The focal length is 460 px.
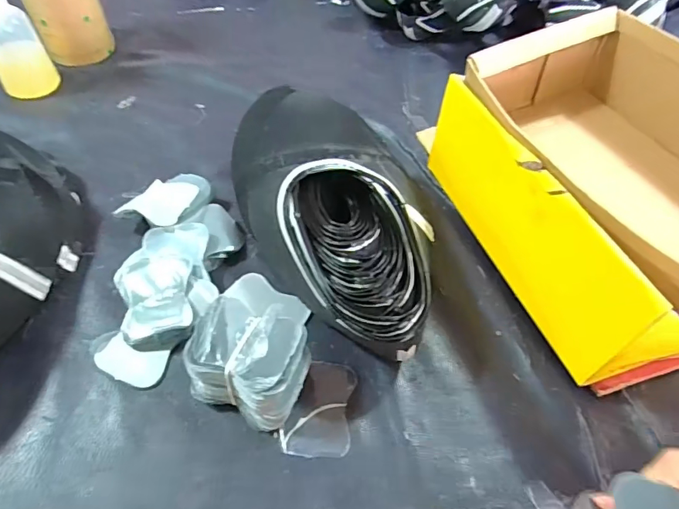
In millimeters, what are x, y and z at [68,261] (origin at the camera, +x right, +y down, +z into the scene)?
(-252, 7, 432)

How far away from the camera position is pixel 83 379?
37.5cm

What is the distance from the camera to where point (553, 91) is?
0.526 meters

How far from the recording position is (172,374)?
380 millimetres

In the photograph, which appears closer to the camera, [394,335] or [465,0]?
[394,335]

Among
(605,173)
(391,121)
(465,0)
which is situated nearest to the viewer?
(605,173)

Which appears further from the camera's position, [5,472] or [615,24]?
[615,24]

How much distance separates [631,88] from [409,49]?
0.319 metres

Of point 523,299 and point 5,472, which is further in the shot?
point 523,299

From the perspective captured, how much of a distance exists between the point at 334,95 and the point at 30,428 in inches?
18.93

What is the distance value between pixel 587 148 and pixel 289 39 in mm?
463

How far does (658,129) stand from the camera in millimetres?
476

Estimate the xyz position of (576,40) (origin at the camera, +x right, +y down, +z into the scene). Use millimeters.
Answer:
(240, -217, 469)

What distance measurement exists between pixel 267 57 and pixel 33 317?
0.451 metres

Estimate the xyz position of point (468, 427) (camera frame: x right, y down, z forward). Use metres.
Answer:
(0.101, 0.136, 0.364)

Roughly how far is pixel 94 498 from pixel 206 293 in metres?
0.169

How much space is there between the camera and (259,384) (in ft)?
1.050

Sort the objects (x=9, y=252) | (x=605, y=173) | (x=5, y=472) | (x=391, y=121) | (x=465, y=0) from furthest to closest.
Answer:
(x=465, y=0)
(x=391, y=121)
(x=605, y=173)
(x=9, y=252)
(x=5, y=472)

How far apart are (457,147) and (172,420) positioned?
1.167 ft

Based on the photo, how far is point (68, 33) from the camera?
1.987 ft

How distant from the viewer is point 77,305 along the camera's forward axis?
41.5 cm

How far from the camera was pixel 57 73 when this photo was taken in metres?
0.608

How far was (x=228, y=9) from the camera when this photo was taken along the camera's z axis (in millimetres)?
759
